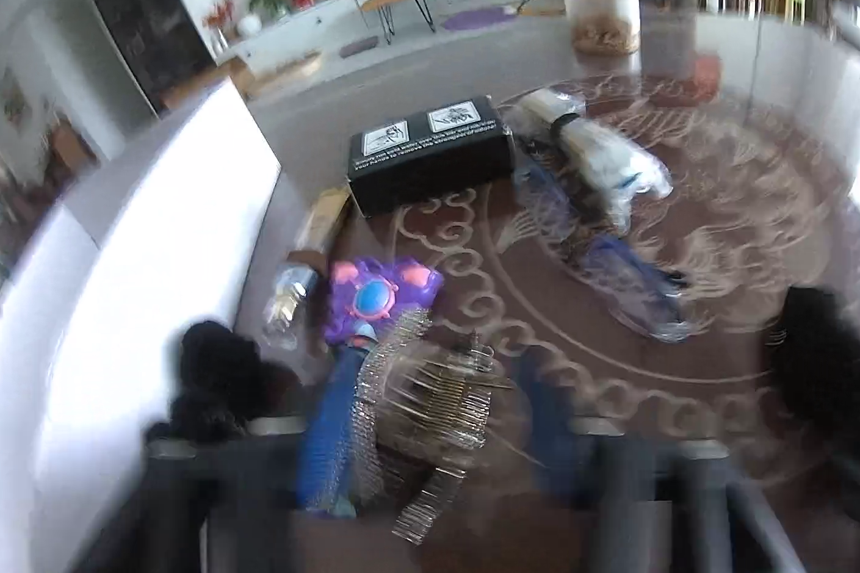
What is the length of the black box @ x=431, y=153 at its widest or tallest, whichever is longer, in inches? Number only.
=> 3.9
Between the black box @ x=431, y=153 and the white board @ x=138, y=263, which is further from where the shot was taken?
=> black box
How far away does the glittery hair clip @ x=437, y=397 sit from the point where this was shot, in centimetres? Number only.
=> 11.3
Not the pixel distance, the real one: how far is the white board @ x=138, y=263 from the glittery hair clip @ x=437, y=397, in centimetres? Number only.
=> 16.3
